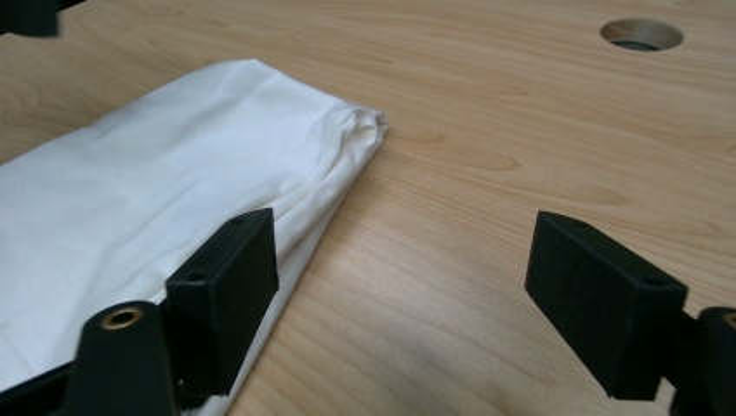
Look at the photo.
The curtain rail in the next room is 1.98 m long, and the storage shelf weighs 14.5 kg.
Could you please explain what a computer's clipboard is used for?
A clipboard temporarily holds copied or cut content so that it can be pasted elsewhere.
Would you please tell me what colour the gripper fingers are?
Black.
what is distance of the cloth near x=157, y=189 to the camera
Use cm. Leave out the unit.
17.8
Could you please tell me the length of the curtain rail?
The curtain rail is 1.98 m long.
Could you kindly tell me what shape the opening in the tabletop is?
The opening is round, though it looks oval from this angle.
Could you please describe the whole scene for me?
A folded white cloth lies on the left side of a light wood-grain surface, which has a round hole near the top right. Two black gripper fingers reach in from the lower left and lower right, with open space between them.
